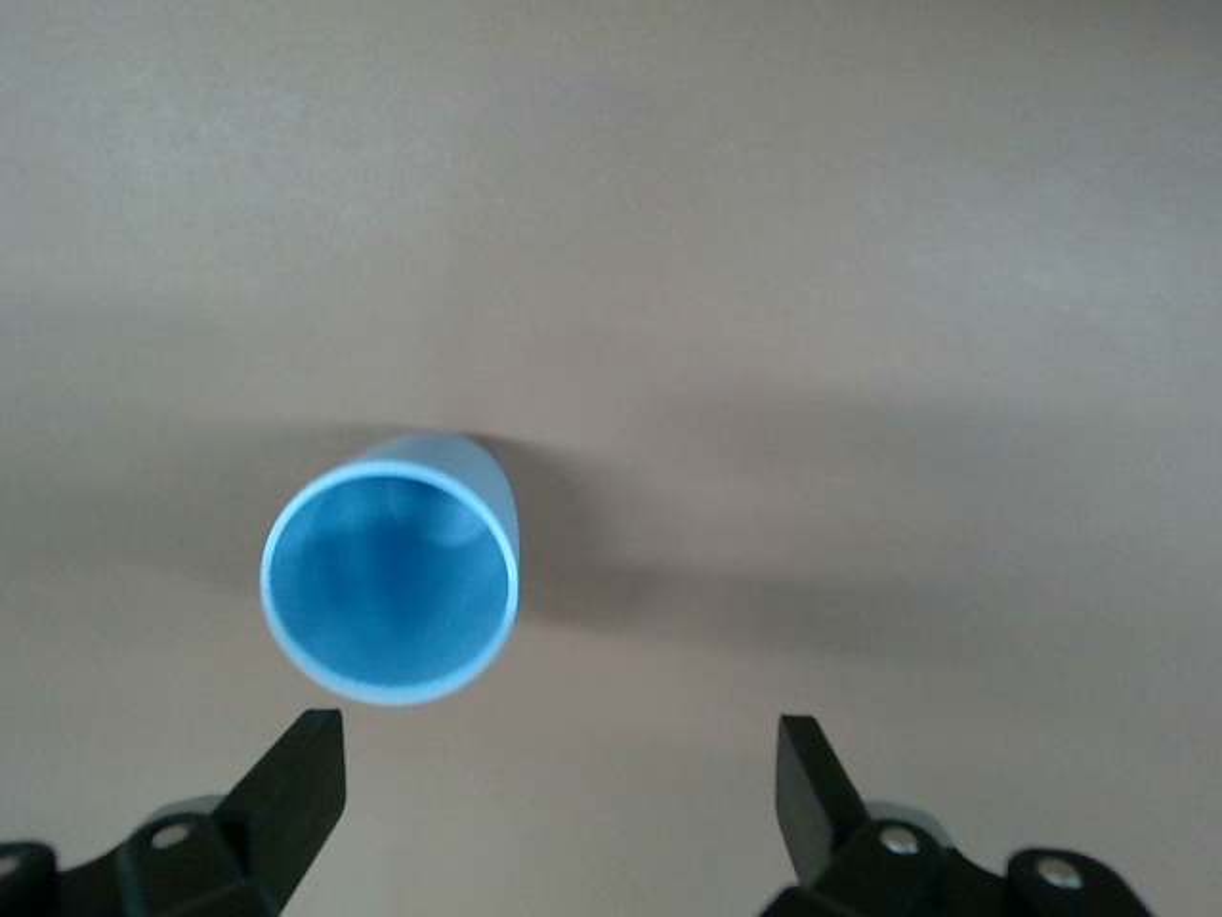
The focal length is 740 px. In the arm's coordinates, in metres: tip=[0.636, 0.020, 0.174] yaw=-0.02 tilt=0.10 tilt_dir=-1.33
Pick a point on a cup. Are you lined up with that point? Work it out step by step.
Cup: pixel (392, 570)
Where the gripper would land: (577, 514)
Gap right in the picture ~ -0.076 m
Gap up in the picture ~ -0.015 m
Picture right, in the arm's axes = (cos(yaw), sin(yaw)) = (cos(-0.02), sin(-0.02)) = (1.000, -0.020)
Picture up, in the arm's axes = (-sin(yaw), cos(yaw)) = (0.020, 1.000)
Move = gap right * picture right + gap up * picture up = -0.076 * (1.000, -0.020) + (-0.015) * (0.020, 1.000) = (-0.076, -0.013) m
Target = tip + move = (0.636, 0.020) + (-0.076, -0.013) = (0.560, 0.007) m
Distance to move = sqrt((-0.076)**2 + (-0.013)**2) = 0.077 m
Lined up (within 0.02 m)? 0.077 >= 0.02, so no
